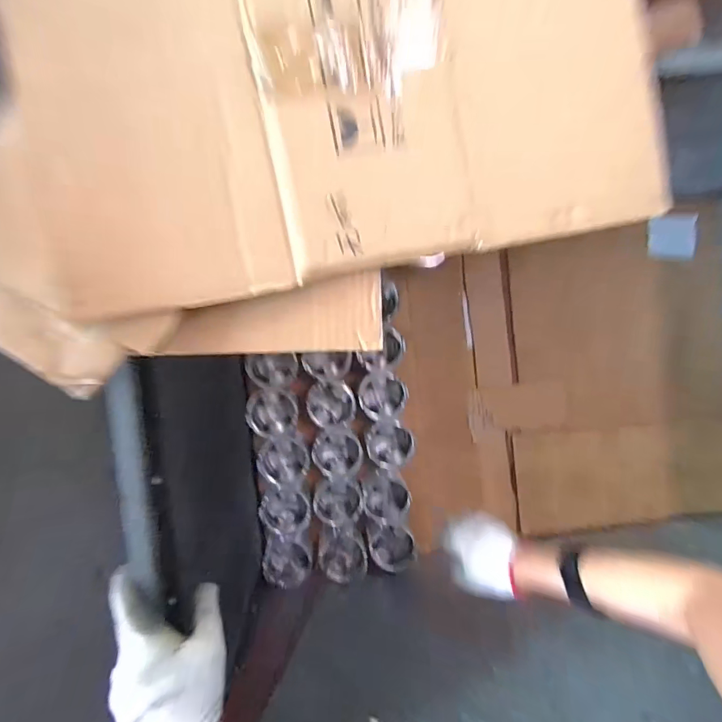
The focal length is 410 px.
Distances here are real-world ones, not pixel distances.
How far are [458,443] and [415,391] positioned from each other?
0.473 feet

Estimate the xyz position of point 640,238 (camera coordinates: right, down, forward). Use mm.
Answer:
(602, -269, 899)

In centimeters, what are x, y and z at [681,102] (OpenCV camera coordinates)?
(66.3, -53.9, 85.8)

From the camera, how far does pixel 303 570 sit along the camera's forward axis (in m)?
0.81

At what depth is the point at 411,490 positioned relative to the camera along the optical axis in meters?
0.87

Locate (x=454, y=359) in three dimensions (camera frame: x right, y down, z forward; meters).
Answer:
(0.202, -0.006, 0.897)

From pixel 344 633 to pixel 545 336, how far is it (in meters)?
0.76

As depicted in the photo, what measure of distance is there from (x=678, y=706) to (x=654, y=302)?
0.76 m

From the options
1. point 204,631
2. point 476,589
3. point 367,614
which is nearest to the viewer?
point 204,631

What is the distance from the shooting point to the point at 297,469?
81.4 cm

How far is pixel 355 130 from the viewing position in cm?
33.4

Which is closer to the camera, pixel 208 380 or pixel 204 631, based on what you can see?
pixel 204 631

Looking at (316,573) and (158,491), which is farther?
(316,573)

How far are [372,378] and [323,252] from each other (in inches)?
19.37

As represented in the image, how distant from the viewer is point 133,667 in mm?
354

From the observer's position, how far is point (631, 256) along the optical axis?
0.91 metres

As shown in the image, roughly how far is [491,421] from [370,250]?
2.199 feet

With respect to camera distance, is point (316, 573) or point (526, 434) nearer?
point (316, 573)

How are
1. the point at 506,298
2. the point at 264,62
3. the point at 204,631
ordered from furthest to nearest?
the point at 506,298
the point at 204,631
the point at 264,62

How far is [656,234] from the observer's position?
100.4 cm

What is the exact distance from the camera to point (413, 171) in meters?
0.35

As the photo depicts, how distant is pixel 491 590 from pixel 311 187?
0.53 metres

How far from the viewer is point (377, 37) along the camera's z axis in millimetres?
332
